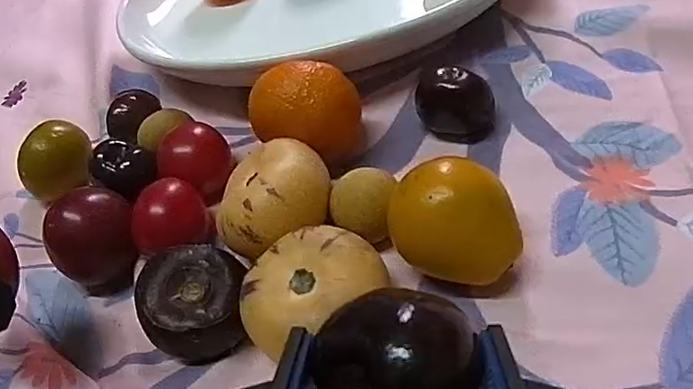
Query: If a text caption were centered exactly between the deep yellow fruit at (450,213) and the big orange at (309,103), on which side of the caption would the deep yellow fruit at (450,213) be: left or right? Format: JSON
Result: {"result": "right"}
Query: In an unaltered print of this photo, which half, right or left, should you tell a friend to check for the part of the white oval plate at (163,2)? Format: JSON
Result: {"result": "left"}
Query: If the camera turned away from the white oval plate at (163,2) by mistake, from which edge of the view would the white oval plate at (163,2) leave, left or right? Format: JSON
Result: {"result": "left"}
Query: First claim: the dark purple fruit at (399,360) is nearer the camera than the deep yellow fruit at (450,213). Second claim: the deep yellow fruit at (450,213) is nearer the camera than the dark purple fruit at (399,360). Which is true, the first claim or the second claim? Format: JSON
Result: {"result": "the first claim"}
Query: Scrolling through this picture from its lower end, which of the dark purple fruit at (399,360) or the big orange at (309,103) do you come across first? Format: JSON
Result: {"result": "the dark purple fruit"}
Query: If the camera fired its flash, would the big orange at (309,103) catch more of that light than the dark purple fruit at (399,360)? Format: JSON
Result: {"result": "no"}
